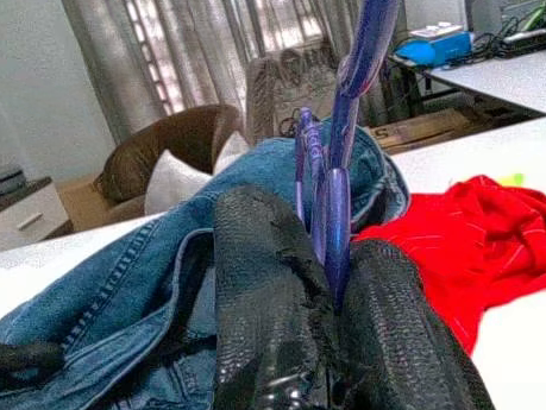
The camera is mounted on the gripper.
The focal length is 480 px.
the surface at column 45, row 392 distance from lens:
300 millimeters.
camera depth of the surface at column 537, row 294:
246 millimeters.
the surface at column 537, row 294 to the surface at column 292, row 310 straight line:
229 millimeters.
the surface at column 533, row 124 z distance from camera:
676 millimeters.
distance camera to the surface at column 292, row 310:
63 millimeters.
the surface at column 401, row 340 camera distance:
62 millimeters.
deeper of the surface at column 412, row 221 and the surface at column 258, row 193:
The surface at column 412, row 221.
